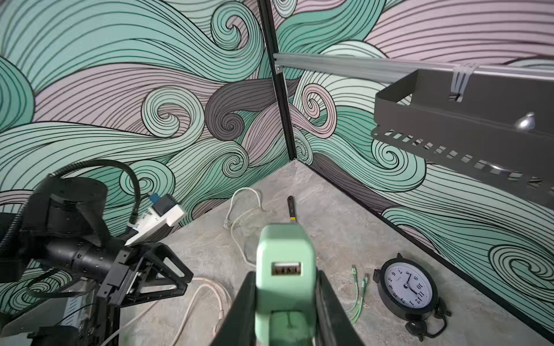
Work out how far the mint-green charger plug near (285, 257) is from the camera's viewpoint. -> Approximately 8.2 cm.
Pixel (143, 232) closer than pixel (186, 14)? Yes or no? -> Yes.
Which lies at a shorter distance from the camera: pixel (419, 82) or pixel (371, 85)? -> Pixel (419, 82).
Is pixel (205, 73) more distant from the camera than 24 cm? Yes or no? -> Yes.
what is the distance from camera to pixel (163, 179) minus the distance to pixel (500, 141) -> Approximately 46.9 cm.
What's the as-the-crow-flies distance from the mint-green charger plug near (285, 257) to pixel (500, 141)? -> Approximately 23.4 cm.
